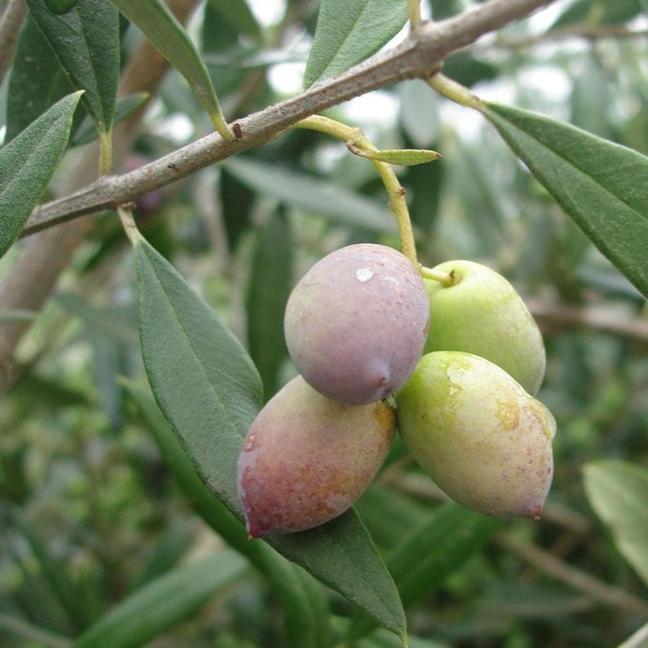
Measured along its longest side, the narrow lance-shaped leaf at pixel column 223, row 422 is about 56 millimetres.
The real width of the cluster of olives is roughly 34 millimetres.
The longest visible dimension of the ripening olive at pixel column 477, row 434 is 20 millimetres.
In the real scene, the ripening olive at pixel column 477, row 434 and the olive stem at pixel column 380, row 167 are separated by 36 millimetres, point to point.
